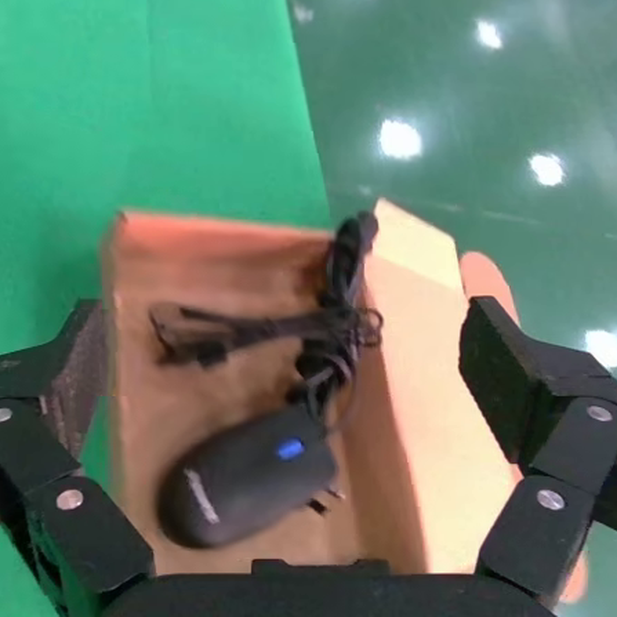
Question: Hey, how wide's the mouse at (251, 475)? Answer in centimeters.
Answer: 6.2 cm

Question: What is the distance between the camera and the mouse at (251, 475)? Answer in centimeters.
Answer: 35.8 cm

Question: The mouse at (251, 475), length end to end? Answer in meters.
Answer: 0.115 m

